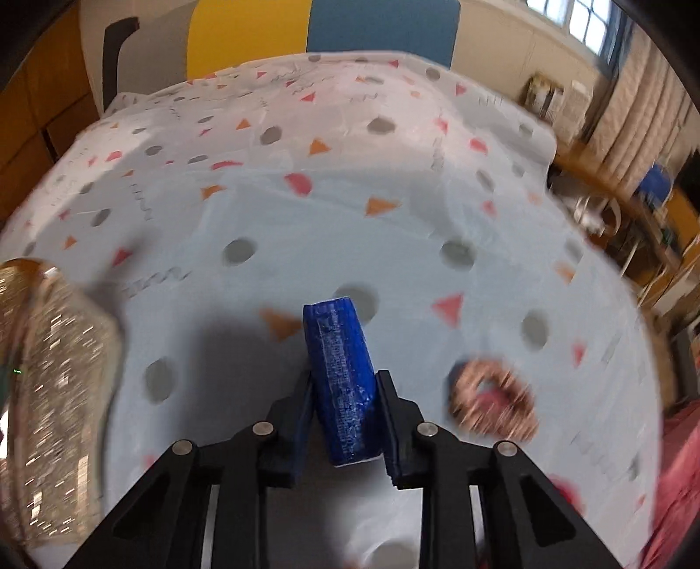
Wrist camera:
Estimate the camera's range to the blue packet at 344,385.
=> About 10.0 centimetres
Pixel 298,194 — depth?
=> About 23.7 centimetres
What is the distance between the camera and pixel 314,209?
=> About 22.8 centimetres
What's the distance from my viewpoint to pixel 533,338?
=> About 18.3 centimetres
What distance separates pixel 449,360 from the camera?
=> About 17.2 centimetres
Can you tell how far pixel 130,389 is from the camera?
=> About 14.0 centimetres
